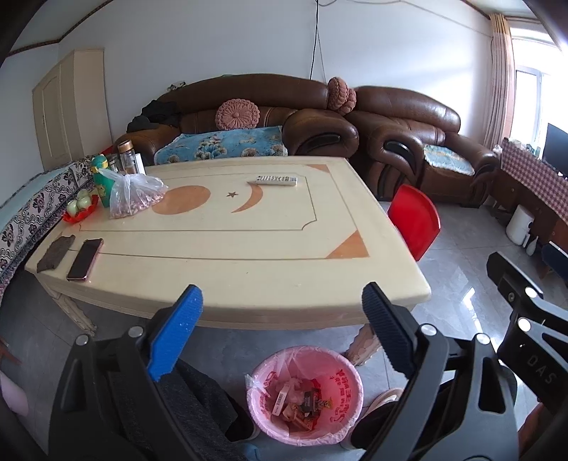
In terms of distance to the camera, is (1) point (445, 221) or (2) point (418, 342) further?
(1) point (445, 221)

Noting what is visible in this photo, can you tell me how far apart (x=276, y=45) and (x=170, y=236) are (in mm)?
2042

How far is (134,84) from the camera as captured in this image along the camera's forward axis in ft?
5.29

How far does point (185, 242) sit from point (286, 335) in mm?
527

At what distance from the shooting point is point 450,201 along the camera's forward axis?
1.50 metres

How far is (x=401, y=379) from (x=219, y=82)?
234.4 cm

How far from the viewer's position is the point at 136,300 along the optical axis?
35.2 cm

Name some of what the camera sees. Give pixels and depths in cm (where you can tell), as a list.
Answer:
- dark cloth (56, 253)
- cream table (249, 284): 39.3 cm
- pink bag liner (337, 358): 44.2 cm
- remote (277, 180): 71.7 cm
- phone (85, 259)

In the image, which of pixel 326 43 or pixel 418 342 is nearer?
pixel 418 342

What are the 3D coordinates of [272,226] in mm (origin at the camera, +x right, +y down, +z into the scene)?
(-29, -4, 537)

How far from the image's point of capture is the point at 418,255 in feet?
1.97

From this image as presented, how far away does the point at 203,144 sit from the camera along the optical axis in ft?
4.41

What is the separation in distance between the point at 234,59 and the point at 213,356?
229.8 centimetres

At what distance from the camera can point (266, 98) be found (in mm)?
1619

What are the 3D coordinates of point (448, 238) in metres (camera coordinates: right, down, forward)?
(1.149, 0.071, 1.210)

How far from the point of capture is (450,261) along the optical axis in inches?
40.72

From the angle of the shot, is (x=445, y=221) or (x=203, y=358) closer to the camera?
(x=203, y=358)

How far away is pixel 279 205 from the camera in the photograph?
0.62 meters
